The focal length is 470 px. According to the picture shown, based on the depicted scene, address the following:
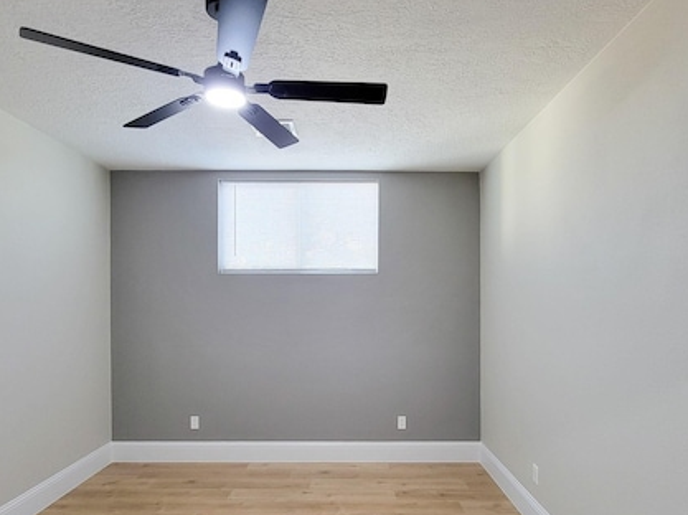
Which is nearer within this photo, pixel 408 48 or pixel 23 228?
pixel 408 48

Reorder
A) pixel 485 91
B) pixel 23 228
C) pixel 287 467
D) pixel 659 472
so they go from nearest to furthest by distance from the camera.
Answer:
pixel 659 472 → pixel 485 91 → pixel 23 228 → pixel 287 467

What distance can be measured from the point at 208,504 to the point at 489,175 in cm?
328

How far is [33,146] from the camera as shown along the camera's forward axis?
10.5 feet

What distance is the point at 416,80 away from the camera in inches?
97.0

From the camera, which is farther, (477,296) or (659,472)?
(477,296)

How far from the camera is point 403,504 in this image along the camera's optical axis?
3.09m

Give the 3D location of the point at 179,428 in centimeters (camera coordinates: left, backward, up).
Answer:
(143, -402, -150)

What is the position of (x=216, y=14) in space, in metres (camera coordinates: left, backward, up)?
(0.46, -1.82, 0.87)

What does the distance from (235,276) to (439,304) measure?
182 centimetres

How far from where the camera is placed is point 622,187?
1.97m

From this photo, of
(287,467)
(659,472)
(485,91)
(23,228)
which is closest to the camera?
(659,472)

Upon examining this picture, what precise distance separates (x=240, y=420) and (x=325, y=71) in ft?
9.69

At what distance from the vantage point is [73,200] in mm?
3658

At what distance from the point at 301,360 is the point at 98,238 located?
6.46ft

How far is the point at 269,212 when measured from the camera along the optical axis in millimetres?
4279

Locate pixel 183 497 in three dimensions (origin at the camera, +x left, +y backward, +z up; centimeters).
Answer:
(114, -323, -172)

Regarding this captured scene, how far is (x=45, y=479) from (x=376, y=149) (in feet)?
10.8

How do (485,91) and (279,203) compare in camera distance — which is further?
(279,203)

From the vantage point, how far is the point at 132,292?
4147 millimetres

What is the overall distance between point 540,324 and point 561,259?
463 mm

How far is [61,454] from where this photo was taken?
3331mm

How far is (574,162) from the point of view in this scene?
241 centimetres
